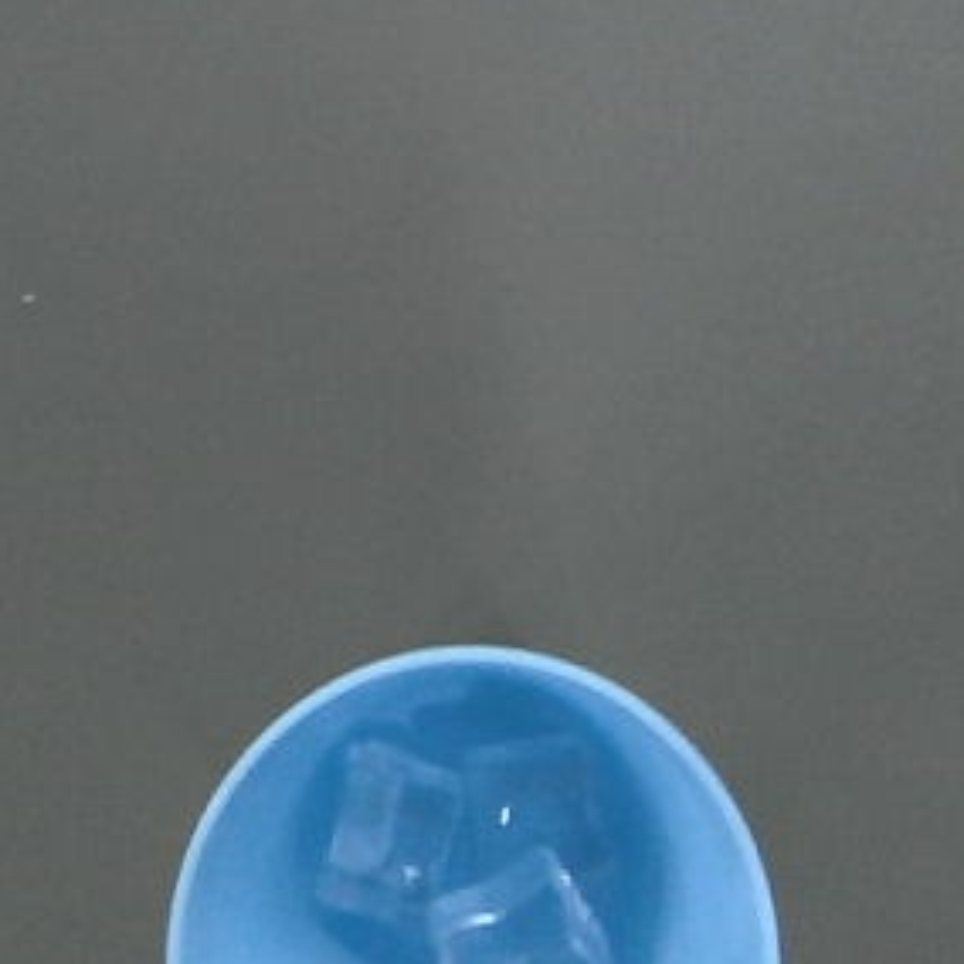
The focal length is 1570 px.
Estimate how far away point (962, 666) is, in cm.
27.7
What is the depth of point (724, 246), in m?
0.291
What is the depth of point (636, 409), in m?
0.287
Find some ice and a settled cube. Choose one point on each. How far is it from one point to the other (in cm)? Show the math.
Ice: at (517, 938), depth ≈ 26.2 cm
Settled cube: at (531, 785), depth ≈ 26.6 cm
Gap in the image plane ≈ 2.4 cm
Depth gap = 26.6 - 26.2 = 0.4 cm
Distance = √(gap in the image plane² + depth gap²) = √(2.4² + 0.4²) = 2.4 cm
